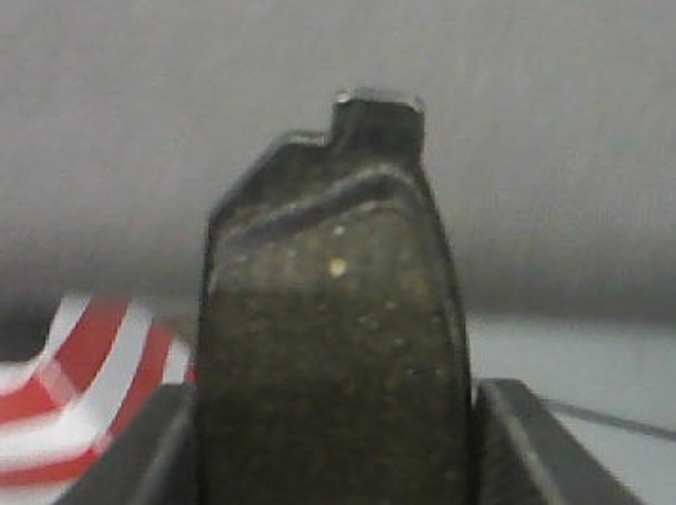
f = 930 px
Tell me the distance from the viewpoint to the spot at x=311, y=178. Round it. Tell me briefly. The camera is separated from the spot at x=311, y=178 by 11 cm.
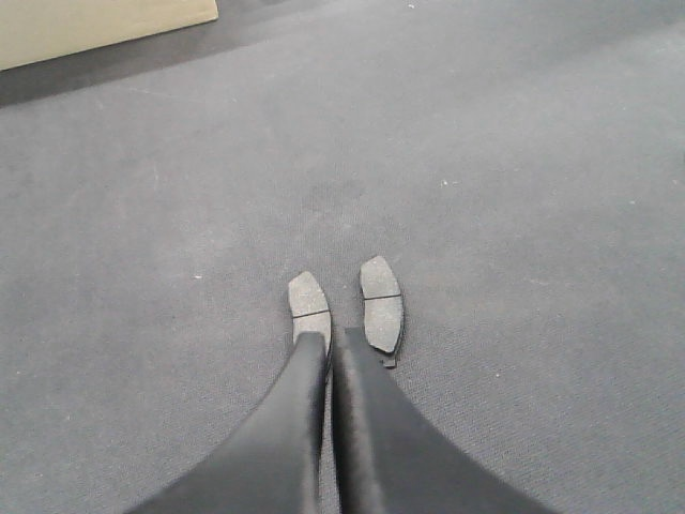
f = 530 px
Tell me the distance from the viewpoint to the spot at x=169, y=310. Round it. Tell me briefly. The camera is separated from the spot at x=169, y=310 by 50 cm.
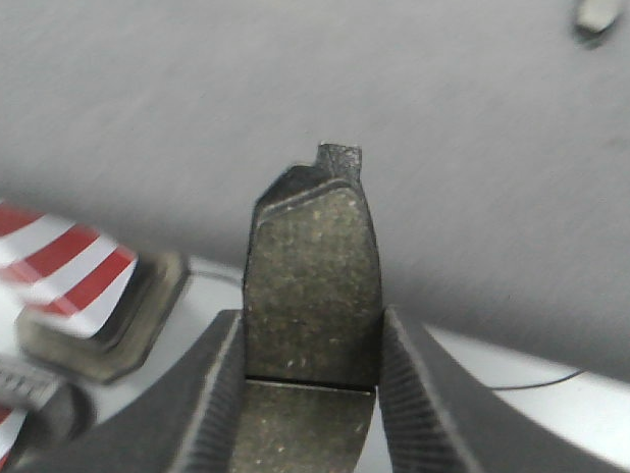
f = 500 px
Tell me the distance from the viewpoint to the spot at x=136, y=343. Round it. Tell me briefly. The camera is separated from the spot at x=136, y=343 by 115 cm.
